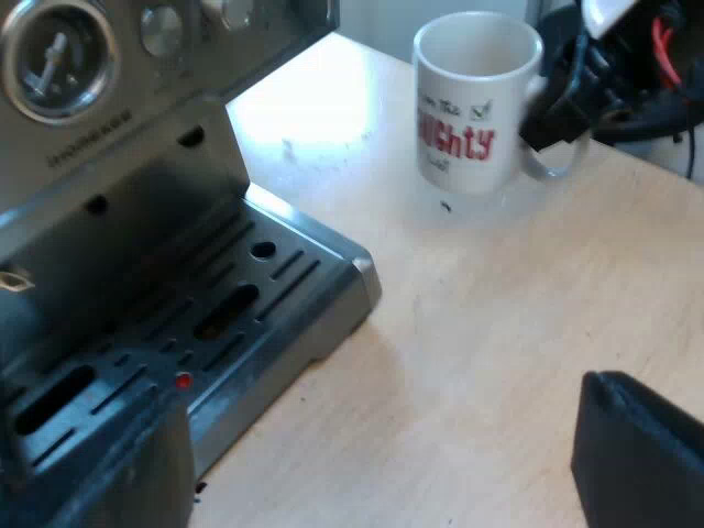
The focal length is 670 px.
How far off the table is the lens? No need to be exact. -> 415 mm
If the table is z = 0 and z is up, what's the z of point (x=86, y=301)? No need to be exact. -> 62 mm
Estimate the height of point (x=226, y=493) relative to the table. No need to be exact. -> 0 mm
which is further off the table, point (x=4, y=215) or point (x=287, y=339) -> Point (x=4, y=215)
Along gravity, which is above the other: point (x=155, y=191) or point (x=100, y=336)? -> Point (x=155, y=191)
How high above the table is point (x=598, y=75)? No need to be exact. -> 207 mm
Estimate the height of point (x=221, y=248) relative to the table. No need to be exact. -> 57 mm
